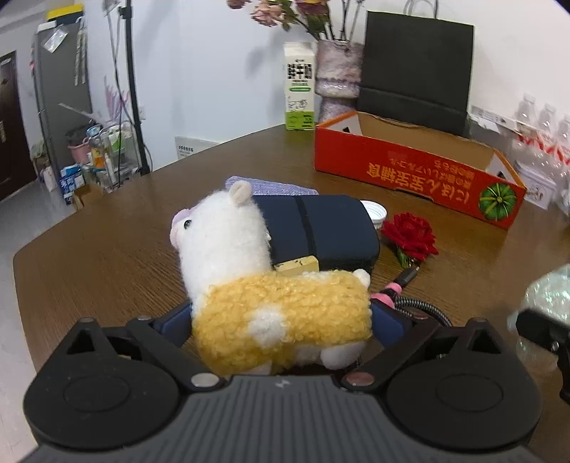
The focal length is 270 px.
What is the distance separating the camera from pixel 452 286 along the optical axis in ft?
0.676

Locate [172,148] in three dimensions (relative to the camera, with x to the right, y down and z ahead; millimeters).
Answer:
(-588, -473, 1276)

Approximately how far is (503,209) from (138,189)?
0.542 m

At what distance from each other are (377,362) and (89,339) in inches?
3.91

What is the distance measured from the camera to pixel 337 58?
49.9cm

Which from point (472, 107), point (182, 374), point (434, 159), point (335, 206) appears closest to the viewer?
point (182, 374)

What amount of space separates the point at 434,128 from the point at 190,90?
1003 mm

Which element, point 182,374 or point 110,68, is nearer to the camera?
point 182,374

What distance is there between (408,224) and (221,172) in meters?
0.294

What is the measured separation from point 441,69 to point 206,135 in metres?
0.964

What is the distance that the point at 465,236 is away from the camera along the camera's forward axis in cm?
26.8

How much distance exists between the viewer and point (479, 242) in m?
0.259

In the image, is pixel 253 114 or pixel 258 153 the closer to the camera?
pixel 258 153

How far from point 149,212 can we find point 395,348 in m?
0.321

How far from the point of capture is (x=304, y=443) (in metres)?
0.039

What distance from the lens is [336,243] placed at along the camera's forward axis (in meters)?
0.207

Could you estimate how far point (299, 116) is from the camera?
0.608 meters

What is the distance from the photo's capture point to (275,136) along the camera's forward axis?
0.577 metres

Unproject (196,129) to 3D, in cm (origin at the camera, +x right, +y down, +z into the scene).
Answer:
(-39.5, -49.0, 109.7)

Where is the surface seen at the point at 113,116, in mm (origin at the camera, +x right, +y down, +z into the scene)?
(-1257, -895, 1527)

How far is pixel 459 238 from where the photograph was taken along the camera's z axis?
26.5 centimetres

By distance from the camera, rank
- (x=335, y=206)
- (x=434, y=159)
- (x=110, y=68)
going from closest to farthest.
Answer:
(x=335, y=206) < (x=434, y=159) < (x=110, y=68)
